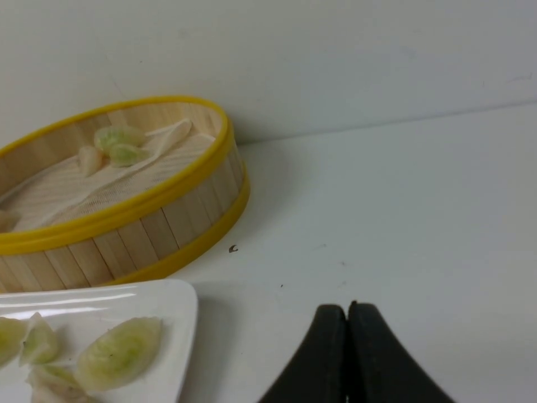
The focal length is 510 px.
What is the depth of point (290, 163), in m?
0.545
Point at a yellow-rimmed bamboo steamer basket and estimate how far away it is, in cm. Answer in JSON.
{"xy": [133, 241], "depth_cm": 39.3}
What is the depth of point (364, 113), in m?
0.578
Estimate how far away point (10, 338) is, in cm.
36.0
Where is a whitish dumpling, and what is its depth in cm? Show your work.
Location: (116, 359)
Opposite edges: (104, 333), (139, 374)
Span in the image = √((139 - 104)² + (374 - 333)²) = 54 px
Actual span ≈ 3.5 cm
Distance = focal length × actual span / span in the image = 510 × 3.5 / 54 = 33.1 cm
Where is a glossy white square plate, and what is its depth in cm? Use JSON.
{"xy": [81, 312], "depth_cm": 38.1}
